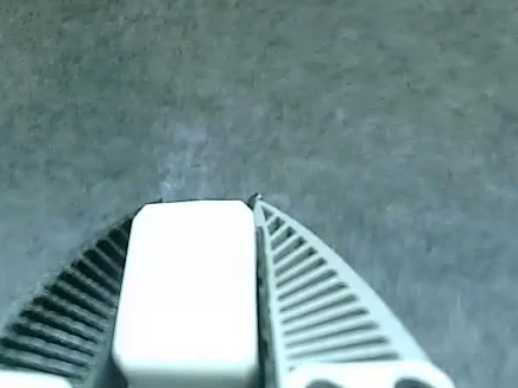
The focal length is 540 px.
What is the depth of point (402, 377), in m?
0.075
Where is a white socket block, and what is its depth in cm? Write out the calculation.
Pixel: (185, 343)
Endpoints: (117, 317), (256, 314)
Size in pixels = √((256 − 117)² + (317 − 314)²) = 139 px
Physical size ≈ 2.5 cm
Depth = focal length × physical size ÷ size in pixels = 540 × 2.5 ÷ 139 = 9.7 cm
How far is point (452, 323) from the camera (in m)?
0.249
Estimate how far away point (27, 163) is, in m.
0.376
